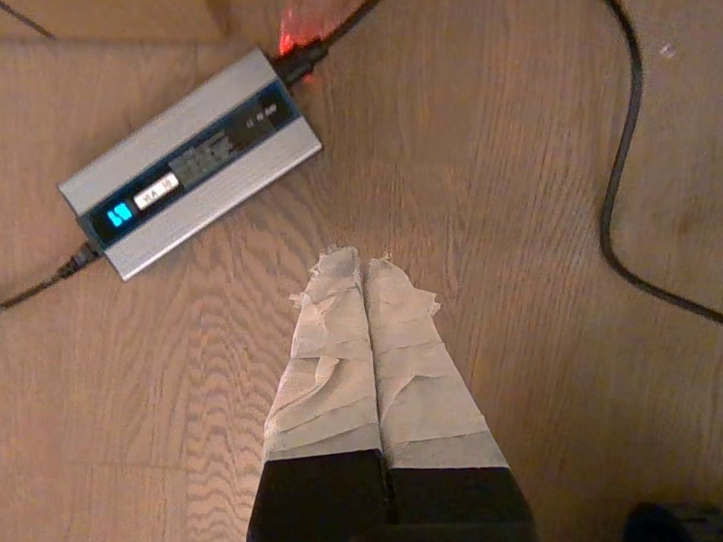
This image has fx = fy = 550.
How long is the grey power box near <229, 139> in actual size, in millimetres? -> 220 millimetres, roughly.
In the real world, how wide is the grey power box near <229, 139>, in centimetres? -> It's about 10.2 centimetres across.
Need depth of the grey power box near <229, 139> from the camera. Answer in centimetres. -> The depth is 48.1 centimetres.
